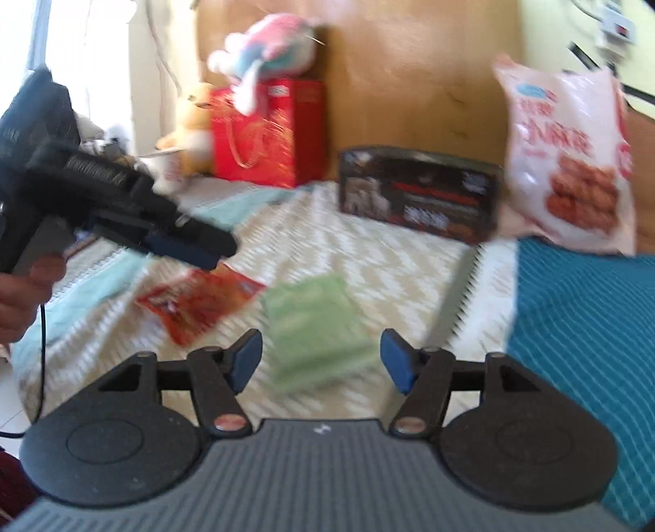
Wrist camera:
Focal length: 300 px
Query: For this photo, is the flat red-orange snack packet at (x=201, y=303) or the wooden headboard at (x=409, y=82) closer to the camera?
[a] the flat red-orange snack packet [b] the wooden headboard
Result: a
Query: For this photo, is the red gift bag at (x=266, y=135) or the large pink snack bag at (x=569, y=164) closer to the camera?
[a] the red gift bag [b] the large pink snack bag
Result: b
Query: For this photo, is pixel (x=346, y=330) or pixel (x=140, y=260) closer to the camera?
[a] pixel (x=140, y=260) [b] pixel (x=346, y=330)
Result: b
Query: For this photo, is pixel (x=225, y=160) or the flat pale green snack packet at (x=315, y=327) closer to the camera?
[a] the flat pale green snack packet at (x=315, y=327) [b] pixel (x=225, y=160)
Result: a
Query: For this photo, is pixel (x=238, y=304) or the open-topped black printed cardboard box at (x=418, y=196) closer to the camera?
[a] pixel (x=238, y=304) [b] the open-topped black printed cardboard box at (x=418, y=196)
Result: a
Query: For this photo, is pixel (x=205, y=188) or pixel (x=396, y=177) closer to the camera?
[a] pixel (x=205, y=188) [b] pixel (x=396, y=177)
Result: b
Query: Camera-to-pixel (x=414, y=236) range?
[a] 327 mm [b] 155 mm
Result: a
